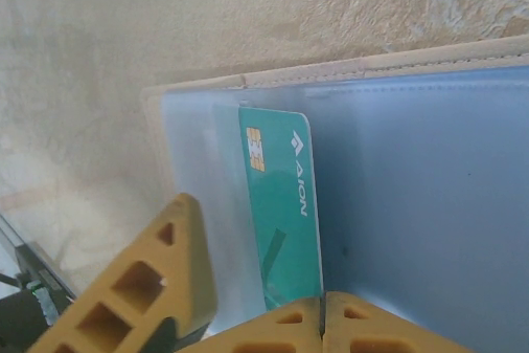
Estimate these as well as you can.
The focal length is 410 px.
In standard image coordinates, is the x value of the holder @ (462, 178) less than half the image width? No
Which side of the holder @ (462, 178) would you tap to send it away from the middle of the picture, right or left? Left
